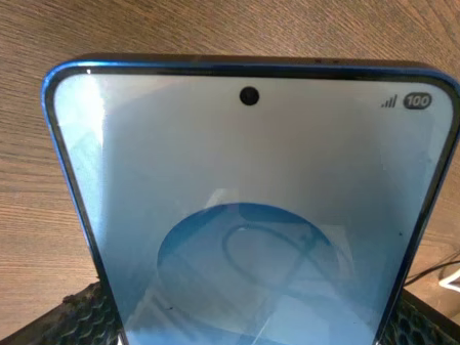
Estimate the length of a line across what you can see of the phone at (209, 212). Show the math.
Actual size ~ 7.6 cm
Opposite edges: (78, 212), (429, 212)
Size in the image = 429 - 78 = 351 px
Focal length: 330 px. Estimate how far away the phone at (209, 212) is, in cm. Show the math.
Depth = focal length * actual size / size in the image = 330 * 7.6 / 351 = 7.1 cm
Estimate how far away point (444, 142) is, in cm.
6.3
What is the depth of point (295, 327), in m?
0.090
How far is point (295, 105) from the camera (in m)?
0.062
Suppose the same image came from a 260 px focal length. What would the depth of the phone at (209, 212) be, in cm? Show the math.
Depth = focal length * actual size / size in the image = 260 * 7.6 / 351 = 5.6 cm
